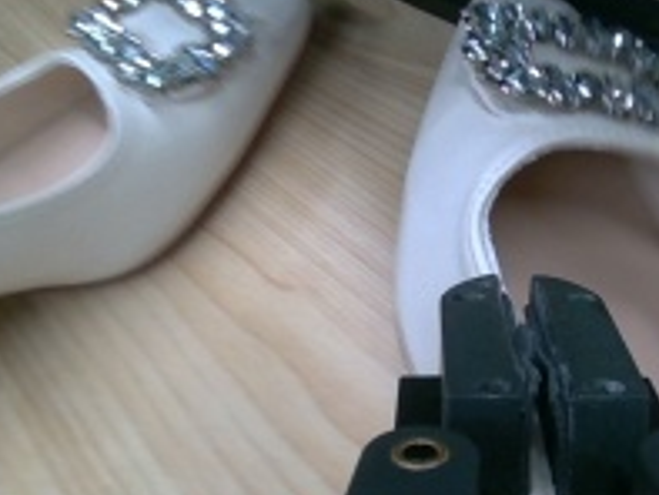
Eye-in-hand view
Looking at this photo, what's the depth of pixel (115, 85)? Roughly is fine.
22 centimeters
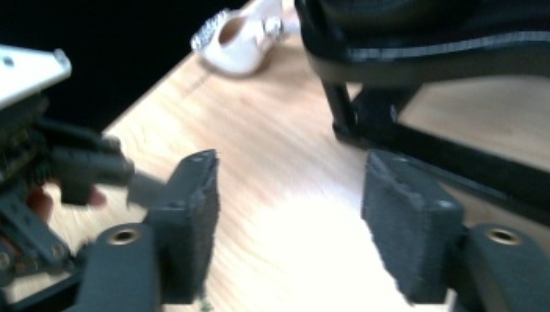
Looking at this photo, what's the depth of pixel (264, 113)? Roughly is fine.
35 centimeters
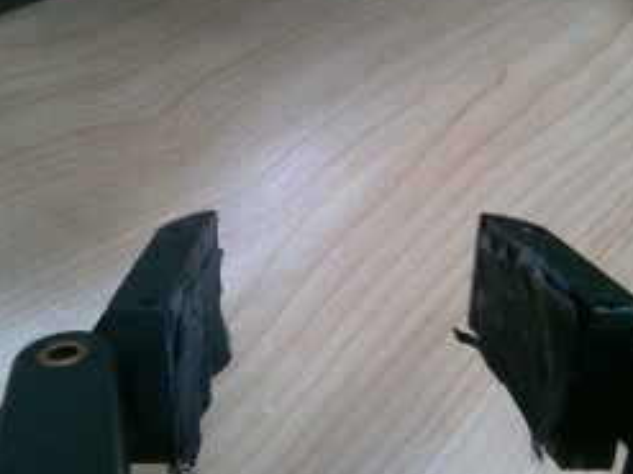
Looking at this photo, what's the depth of pixel (226, 260)? Roughly is fine.
15 centimeters
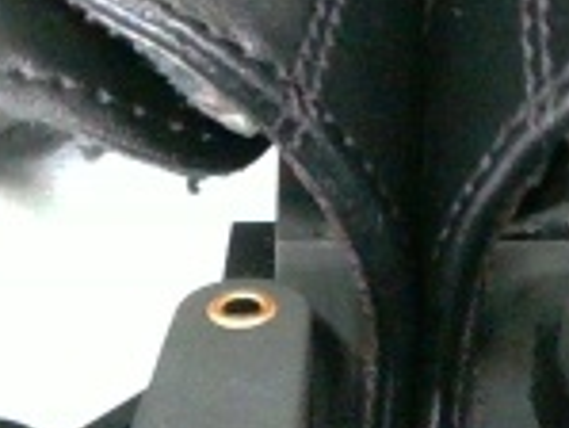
Looking at this photo, what's the depth of pixel (223, 208)? Roughly is fine.
18 centimeters
